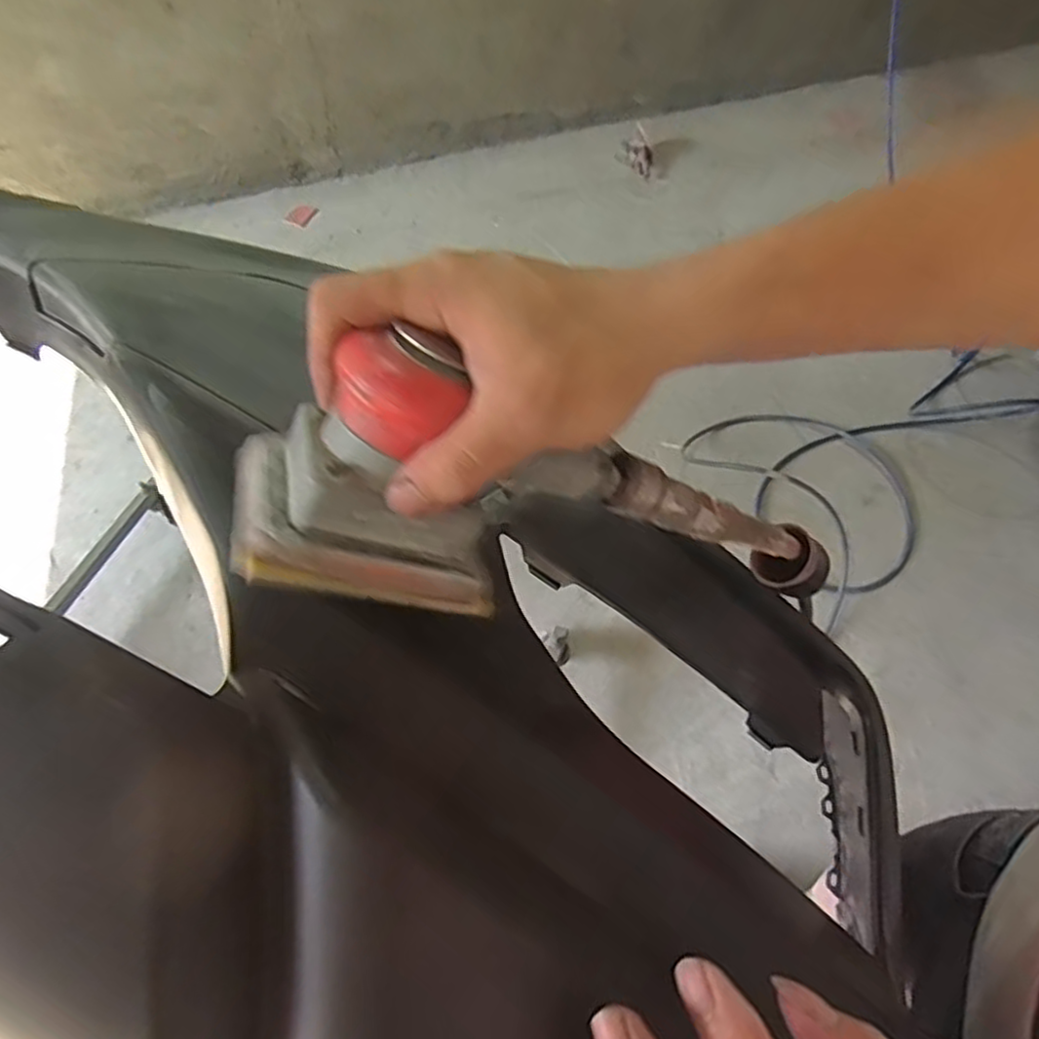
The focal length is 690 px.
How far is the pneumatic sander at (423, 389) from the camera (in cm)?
31.6
